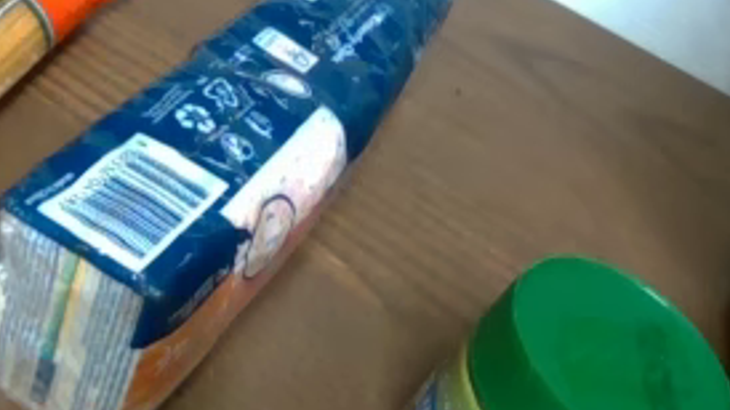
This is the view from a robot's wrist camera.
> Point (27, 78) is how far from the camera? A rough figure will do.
approximately 34 centimeters
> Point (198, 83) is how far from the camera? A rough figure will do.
approximately 26 centimeters
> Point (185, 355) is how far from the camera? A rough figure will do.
approximately 24 centimeters
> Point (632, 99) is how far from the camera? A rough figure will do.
approximately 55 centimeters
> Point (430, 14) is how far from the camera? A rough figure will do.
approximately 37 centimeters
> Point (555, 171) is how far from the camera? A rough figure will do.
approximately 46 centimeters
